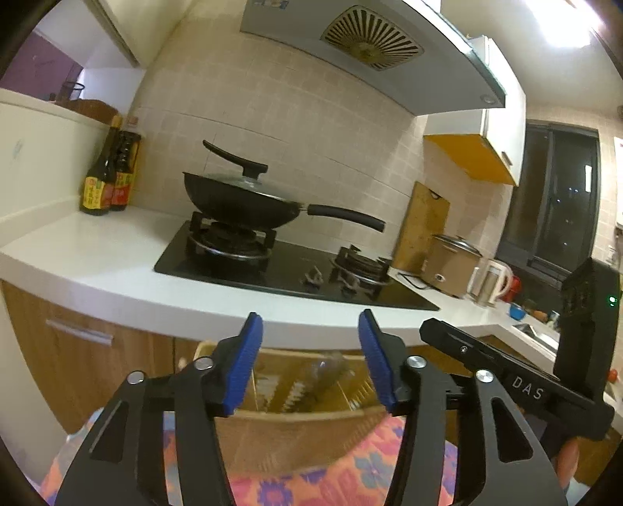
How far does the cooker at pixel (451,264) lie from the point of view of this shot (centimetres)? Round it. Maybe 89 cm.
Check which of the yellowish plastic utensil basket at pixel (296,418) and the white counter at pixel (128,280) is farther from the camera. The white counter, I'd say.
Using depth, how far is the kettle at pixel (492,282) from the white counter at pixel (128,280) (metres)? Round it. It comes to 1.28 m.
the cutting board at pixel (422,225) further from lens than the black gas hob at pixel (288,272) yes
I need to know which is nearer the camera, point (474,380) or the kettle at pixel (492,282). It looks like point (474,380) is nearer.
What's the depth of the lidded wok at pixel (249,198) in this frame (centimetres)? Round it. I'd estimate 44 cm.
